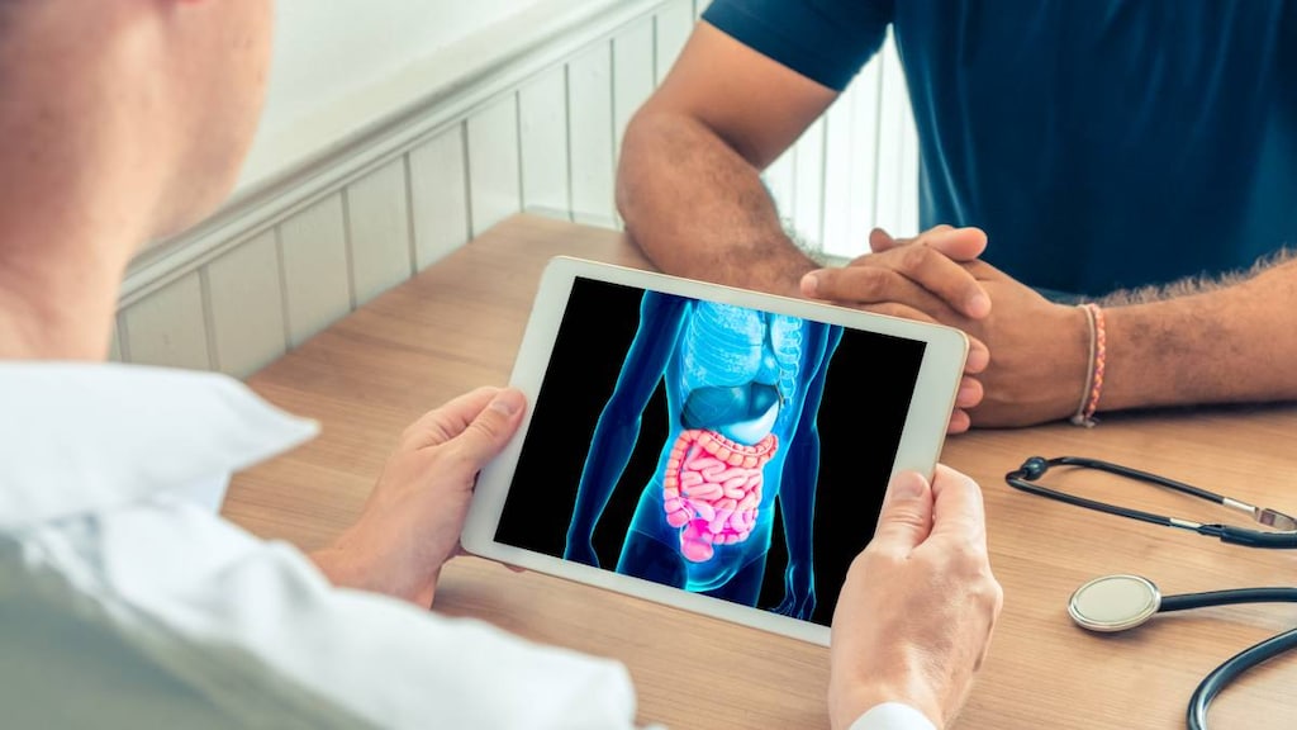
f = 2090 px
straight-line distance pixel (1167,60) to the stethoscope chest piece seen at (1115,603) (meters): 0.470
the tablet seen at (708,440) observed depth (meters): 0.976
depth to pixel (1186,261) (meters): 1.368
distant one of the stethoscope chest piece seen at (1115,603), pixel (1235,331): pixel (1235,331)
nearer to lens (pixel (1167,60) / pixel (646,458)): pixel (646,458)
